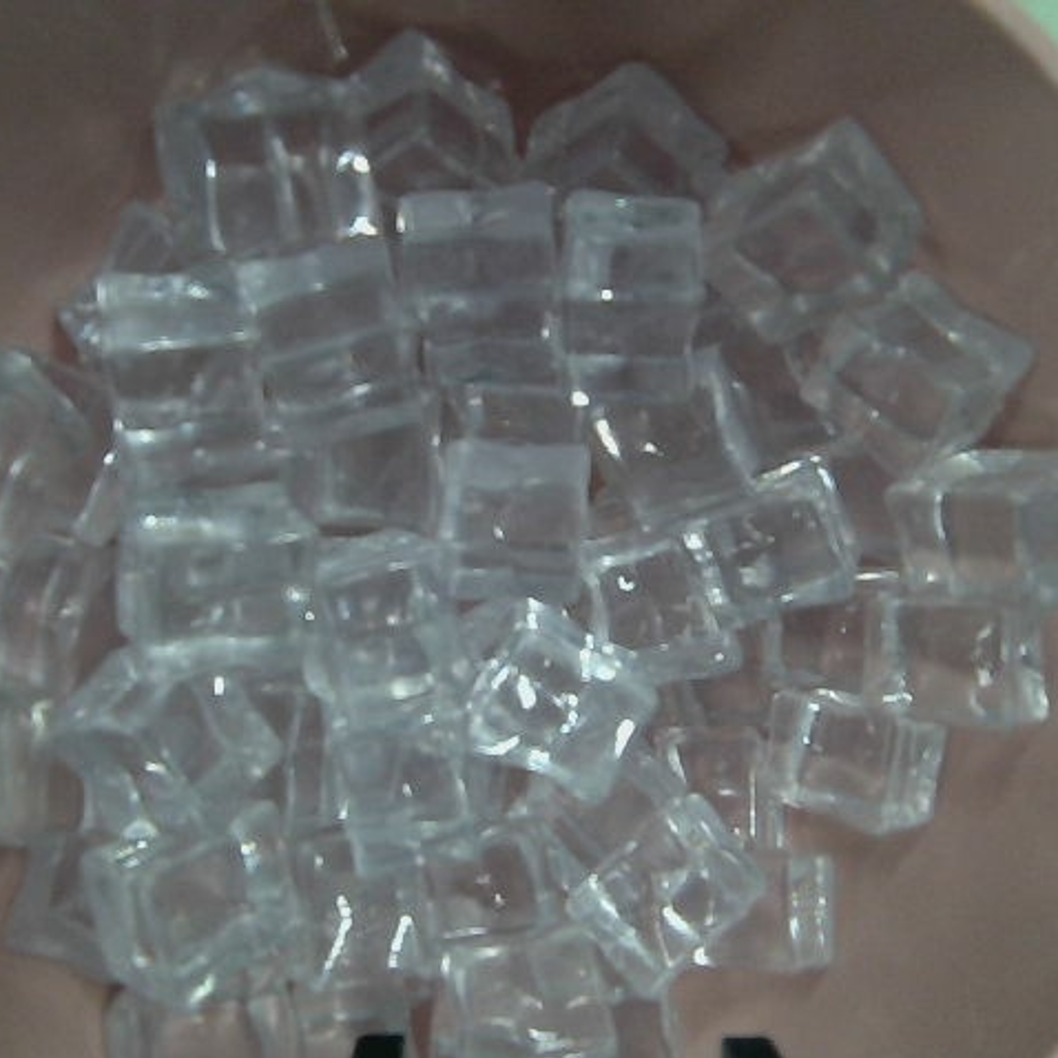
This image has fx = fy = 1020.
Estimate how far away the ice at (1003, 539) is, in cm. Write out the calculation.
True size ~ 2.3 cm
Endpoints: (1003, 450), (1003, 598)
Size in the image = 598 - 450 = 148 px
Depth = focal length * true size / size in the image = 1020 * 2.3 / 148 = 15.9 cm
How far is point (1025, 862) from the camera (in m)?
0.164
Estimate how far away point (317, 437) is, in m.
0.151
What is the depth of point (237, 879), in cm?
15.6
